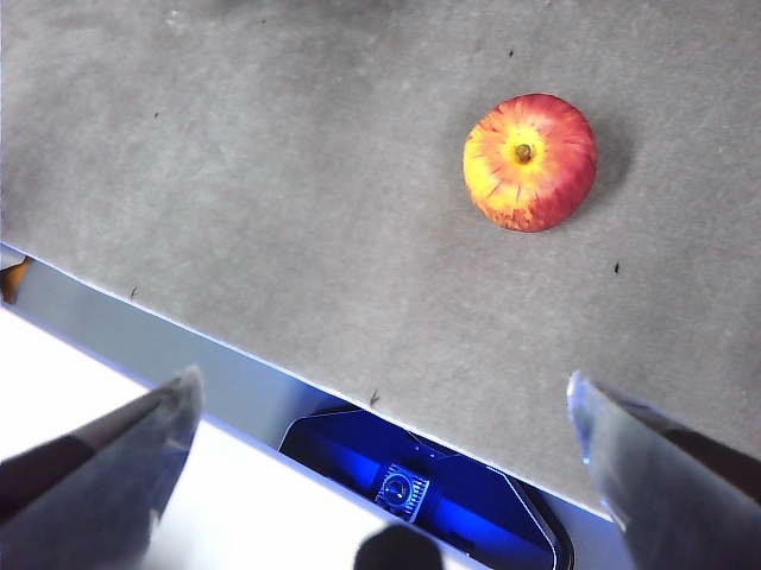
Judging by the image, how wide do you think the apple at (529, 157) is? I'd put it at 7 centimeters.
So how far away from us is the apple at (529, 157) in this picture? Roughly 28 centimeters from the viewpoint.
